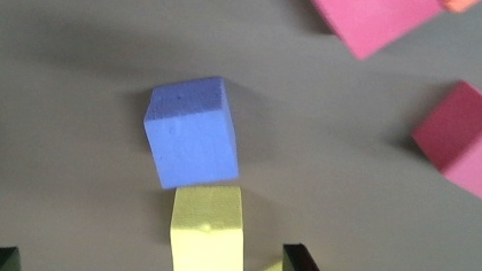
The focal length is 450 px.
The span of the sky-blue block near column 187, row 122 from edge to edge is six centimetres.
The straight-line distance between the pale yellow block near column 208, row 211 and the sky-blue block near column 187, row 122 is ten centimetres.
